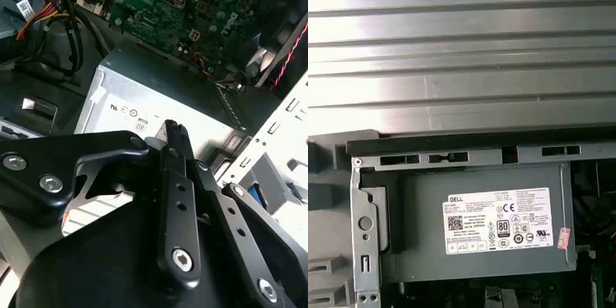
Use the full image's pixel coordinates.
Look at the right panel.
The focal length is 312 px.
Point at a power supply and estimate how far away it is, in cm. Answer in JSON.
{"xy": [483, 223], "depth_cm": 22.2}
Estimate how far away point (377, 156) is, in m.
0.212
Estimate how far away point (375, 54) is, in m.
0.382
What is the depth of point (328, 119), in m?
0.379
